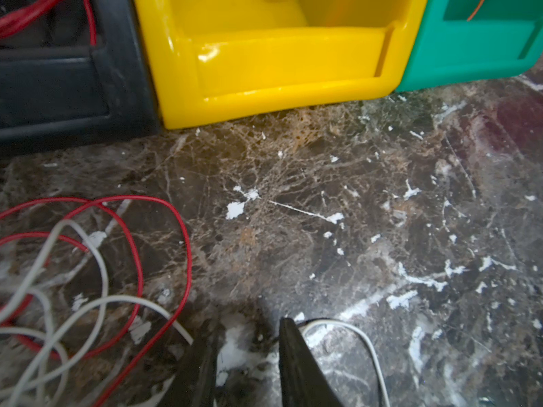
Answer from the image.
I need to move sideways to line up with the marble @ (x=387, y=214), and the move is eight centimetres to the right.
Measured from the fingertips in the gripper frame, the yellow bin @ (x=242, y=58) lies zero centimetres to the left, nine centimetres up and four centimetres forward.
As shown by the wrist cam, the gripper reaches the marble @ (x=387, y=214) in aim by moving up.
